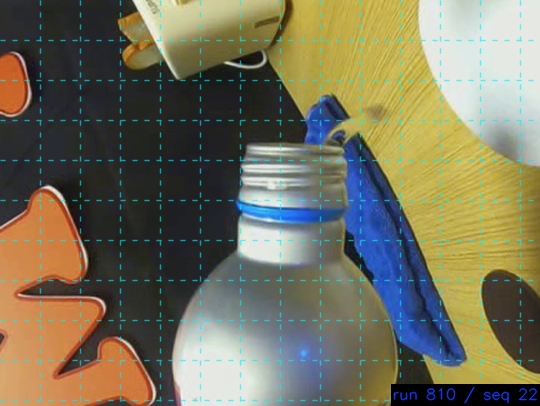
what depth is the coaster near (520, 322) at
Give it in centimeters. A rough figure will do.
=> 26
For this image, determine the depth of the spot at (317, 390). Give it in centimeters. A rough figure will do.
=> 8
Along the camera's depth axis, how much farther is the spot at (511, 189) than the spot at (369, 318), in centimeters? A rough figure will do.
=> 14
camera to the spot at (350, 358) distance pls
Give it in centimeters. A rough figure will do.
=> 8
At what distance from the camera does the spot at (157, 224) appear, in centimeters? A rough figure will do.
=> 53
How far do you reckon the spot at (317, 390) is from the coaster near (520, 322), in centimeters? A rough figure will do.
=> 26
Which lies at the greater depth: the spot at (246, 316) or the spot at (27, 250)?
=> spot at (27, 250)
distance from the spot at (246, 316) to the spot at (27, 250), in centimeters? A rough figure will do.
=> 53
